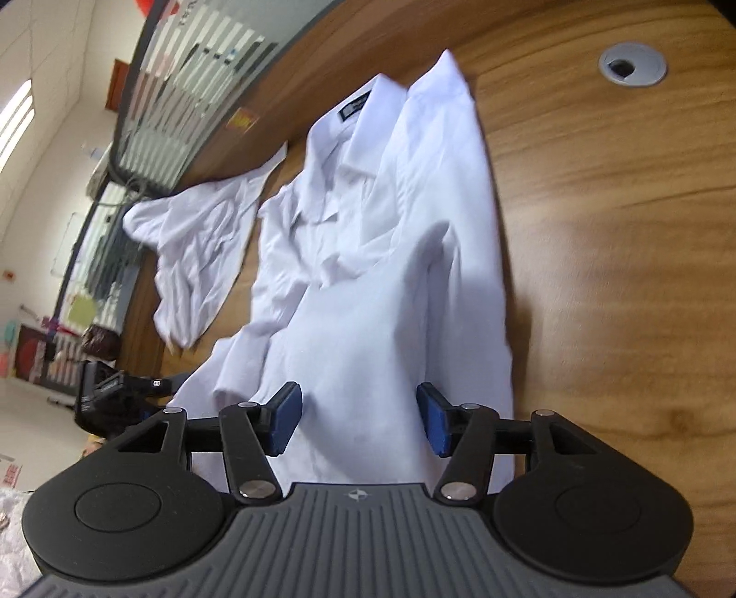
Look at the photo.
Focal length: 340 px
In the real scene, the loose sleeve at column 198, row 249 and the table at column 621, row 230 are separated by 26.4 inches, point to point.
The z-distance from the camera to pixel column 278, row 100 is 16.4 inches.
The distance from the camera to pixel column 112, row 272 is 30.1 inches.
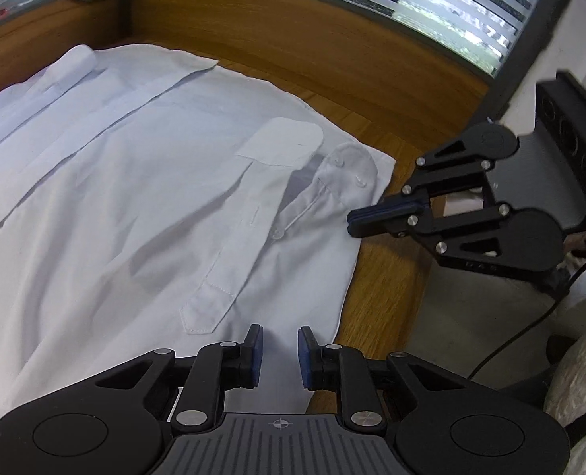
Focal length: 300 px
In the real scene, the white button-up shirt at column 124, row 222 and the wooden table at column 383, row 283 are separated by 7.5 inches, point to point.
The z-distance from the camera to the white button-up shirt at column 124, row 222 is 7.3 inches.
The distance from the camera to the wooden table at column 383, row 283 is 8.3 inches.
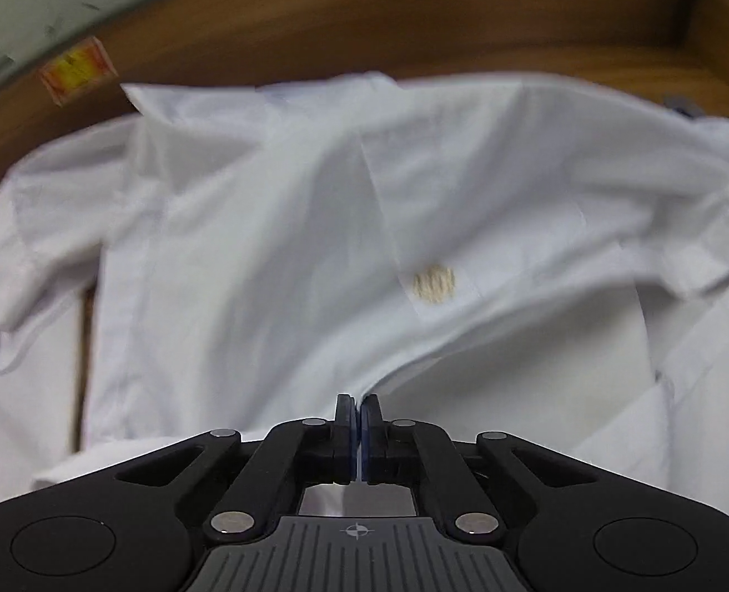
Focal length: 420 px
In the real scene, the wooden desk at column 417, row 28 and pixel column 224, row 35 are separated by 6.8 inches, point to point.
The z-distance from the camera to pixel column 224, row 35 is 10.9 inches.
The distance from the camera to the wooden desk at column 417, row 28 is 12.8 inches.
